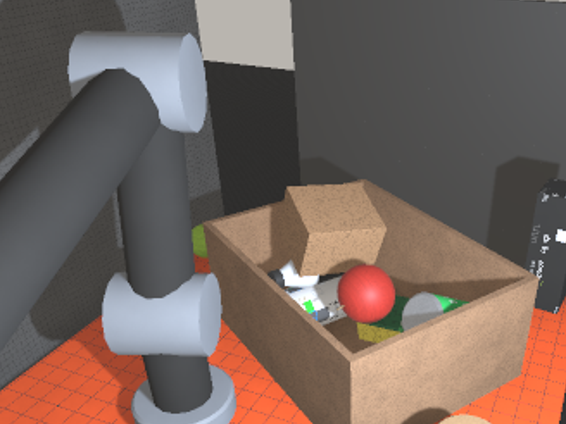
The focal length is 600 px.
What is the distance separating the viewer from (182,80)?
0.652 meters

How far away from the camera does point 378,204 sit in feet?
3.387

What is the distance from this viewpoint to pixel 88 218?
57.2 cm

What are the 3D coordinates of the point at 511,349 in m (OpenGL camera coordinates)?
(0.314, -0.187, -0.783)

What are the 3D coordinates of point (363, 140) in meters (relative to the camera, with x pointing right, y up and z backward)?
(0.200, 0.174, -1.503)

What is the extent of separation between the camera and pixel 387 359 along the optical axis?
65.7 centimetres

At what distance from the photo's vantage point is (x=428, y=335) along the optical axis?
2.225ft

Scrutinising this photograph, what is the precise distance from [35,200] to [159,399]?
1.113ft

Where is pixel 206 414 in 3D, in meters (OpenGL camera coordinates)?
(-0.097, -0.257, -0.763)

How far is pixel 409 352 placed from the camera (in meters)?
0.672

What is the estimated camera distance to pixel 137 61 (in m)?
0.650

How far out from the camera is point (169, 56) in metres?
0.646

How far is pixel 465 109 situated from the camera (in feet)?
4.411
